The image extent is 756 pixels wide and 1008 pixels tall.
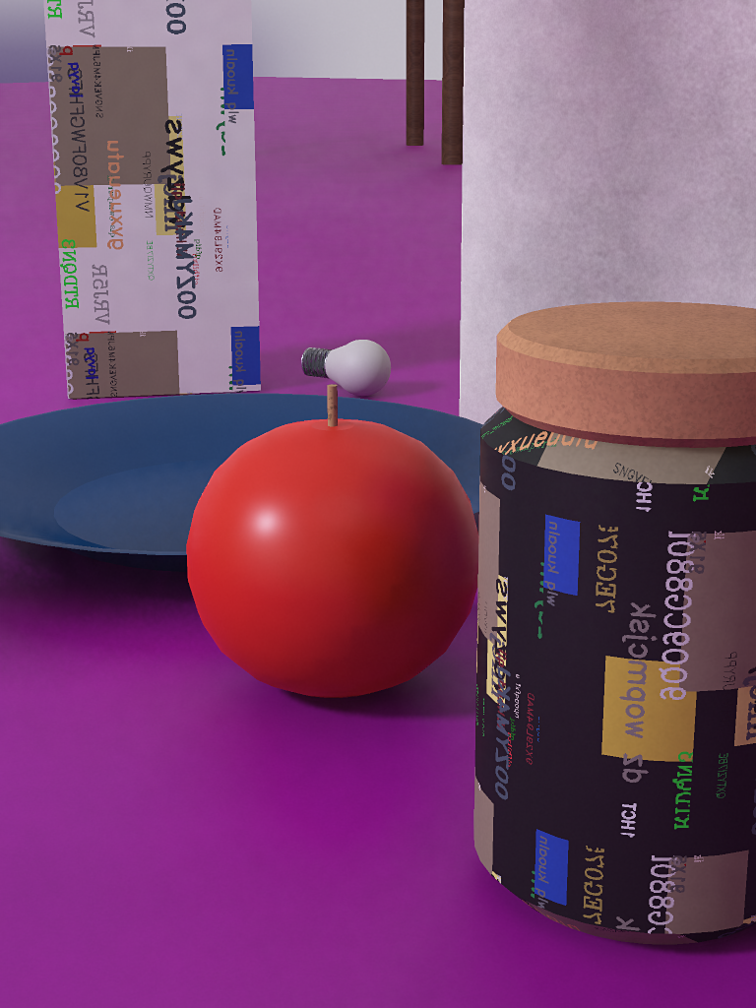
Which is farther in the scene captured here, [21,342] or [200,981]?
[21,342]

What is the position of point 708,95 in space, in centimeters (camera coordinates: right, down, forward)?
(11.2, -13.9, 53.2)

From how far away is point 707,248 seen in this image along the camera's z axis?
54.3cm

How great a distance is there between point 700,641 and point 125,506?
0.316 meters

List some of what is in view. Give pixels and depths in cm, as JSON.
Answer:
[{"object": "jar", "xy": [620, 620], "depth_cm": 26.7}]

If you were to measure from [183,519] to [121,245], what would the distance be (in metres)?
0.222

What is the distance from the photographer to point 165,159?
0.703m

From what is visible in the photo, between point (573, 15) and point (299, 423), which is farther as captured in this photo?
point (573, 15)

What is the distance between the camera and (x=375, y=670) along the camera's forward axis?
0.375 meters

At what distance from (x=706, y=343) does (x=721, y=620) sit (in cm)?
4.8

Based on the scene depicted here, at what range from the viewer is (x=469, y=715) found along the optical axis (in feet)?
1.273

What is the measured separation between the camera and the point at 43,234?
1.334m

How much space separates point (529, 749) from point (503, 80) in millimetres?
401

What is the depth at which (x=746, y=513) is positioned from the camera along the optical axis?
0.856 ft

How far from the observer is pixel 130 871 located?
0.316 m

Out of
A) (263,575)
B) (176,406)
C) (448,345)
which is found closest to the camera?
(263,575)

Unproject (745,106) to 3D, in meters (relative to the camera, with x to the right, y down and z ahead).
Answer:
(0.122, -0.132, 0.518)

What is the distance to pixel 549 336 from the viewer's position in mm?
277
